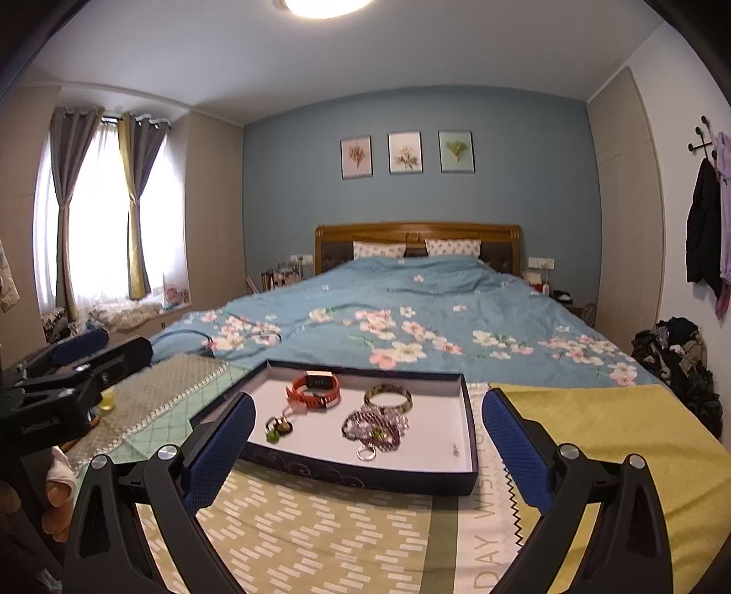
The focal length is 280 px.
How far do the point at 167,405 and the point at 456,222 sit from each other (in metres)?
2.331

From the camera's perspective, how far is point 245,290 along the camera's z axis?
2938 mm

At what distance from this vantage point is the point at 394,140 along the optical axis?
7.020 feet

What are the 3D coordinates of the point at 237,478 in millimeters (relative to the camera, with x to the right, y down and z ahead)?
(-125, 157, 218)

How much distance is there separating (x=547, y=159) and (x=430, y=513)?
8.793ft

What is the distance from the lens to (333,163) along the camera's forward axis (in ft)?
7.728

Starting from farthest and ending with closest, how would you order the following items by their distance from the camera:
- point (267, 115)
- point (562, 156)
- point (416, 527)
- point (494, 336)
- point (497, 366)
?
point (267, 115), point (562, 156), point (494, 336), point (497, 366), point (416, 527)

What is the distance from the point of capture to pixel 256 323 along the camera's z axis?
42.45 inches

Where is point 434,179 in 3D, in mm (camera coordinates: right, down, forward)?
(574, -1167, 2148)

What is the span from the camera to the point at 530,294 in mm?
1336

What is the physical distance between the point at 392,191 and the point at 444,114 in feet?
2.988

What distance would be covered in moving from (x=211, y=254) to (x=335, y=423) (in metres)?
2.662

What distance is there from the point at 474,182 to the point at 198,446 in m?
2.496

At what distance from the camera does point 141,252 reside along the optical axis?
1.860 meters

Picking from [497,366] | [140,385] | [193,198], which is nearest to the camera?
[140,385]

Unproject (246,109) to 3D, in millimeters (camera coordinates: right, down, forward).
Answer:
(-1241, -2128, 2111)

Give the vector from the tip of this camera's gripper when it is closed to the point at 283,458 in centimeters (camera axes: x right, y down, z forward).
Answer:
(-7.8, 9.4, 9.7)

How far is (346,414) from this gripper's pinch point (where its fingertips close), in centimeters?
22.0

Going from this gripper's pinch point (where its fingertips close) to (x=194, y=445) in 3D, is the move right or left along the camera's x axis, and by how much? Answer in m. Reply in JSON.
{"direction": "left", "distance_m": 0.054}

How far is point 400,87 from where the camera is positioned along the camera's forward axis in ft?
6.434

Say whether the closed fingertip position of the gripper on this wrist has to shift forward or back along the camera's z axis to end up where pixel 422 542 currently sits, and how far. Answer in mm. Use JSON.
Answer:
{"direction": "forward", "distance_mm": 27}

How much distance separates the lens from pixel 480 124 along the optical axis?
1879mm

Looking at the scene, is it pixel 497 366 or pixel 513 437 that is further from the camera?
pixel 497 366

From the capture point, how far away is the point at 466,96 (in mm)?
1834

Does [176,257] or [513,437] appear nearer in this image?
[513,437]

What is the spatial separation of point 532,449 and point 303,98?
3060 millimetres

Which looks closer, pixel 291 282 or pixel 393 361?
pixel 393 361
